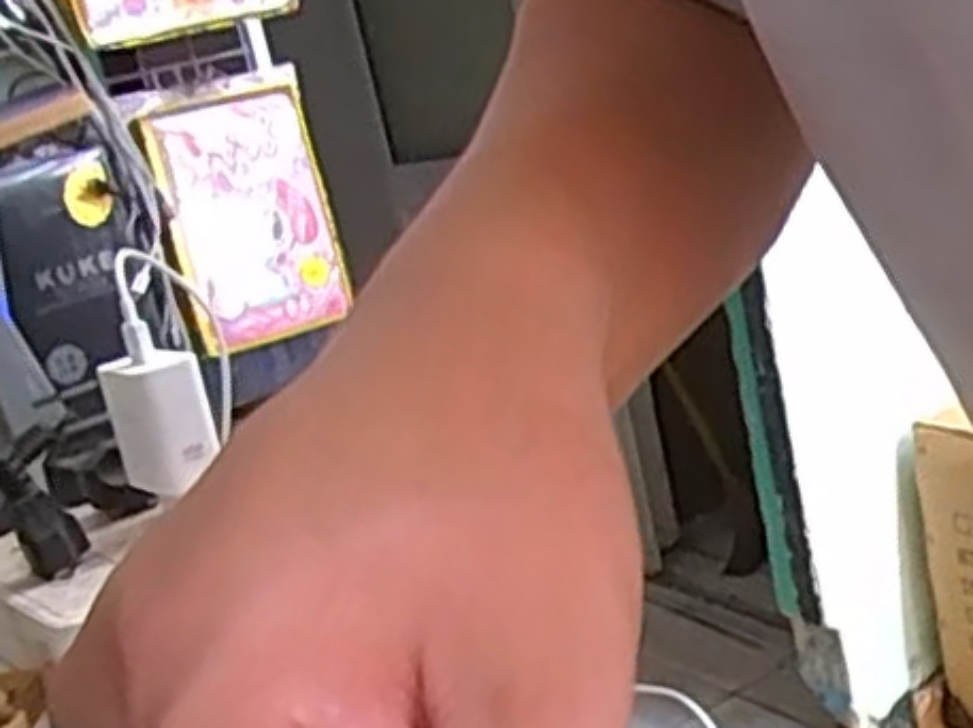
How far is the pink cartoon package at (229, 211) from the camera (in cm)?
119.1
